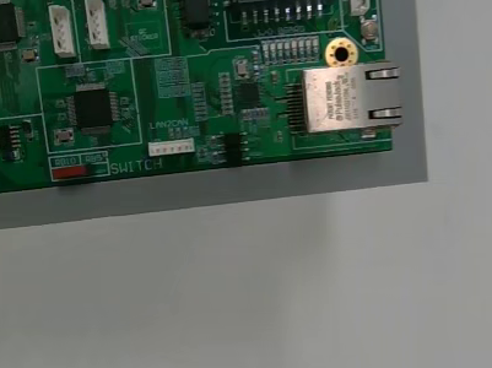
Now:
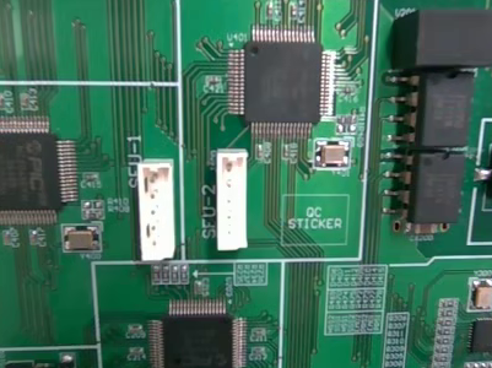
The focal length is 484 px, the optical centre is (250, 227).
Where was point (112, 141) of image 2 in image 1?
[40, 5]
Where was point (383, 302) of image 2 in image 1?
[187, 77]
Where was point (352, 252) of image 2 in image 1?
[166, 50]
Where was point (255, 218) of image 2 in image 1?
[113, 37]
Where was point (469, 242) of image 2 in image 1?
[227, 40]
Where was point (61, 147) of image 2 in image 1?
[16, 10]
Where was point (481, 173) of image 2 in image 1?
[225, 3]
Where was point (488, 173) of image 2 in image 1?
[228, 2]
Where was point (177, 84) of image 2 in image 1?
out of view
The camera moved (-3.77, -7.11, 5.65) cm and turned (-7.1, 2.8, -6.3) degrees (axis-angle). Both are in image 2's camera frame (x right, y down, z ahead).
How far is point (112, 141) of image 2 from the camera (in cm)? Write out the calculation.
Match in image 1: (40, 5)
Lens distortion: small
Corrected for the turn = (40, 5) rotated by (7.1, -2.8, 6.3) degrees = (27, -105)
Parallax in y = -105 - 141 = -246 px
Pixels from centre = -105 - 227 = -332 px
Depth = (focal length · move down - pixels from centre · move ahead) / parallax = (484 · (-7.11) - (-332) · 5.65) / (-246) = (-3441.24 - (-1875.8)) / (-246) = -1565.44 / (-246) = 6.4 cm
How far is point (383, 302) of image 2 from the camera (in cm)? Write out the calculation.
Match in image 1: (187, 77)
Lens distortion: small
Corrected for the turn = (187, 77) rotated by (7.1, -2.8, 6.3) degrees = (180, -1)
Parallax in y = -1 - 302 = -303 px
Pixels from centre = -1 - 227 = -228 px
Depth = (focal length · move down - pixels from centre · move ahead) / parallax = (484 · (-7.11) - (-228) · 5.65) / (-303) = (-3441.24 - (-1288.2)) / (-303) = -2153.04 / (-303) = 7.1 cm
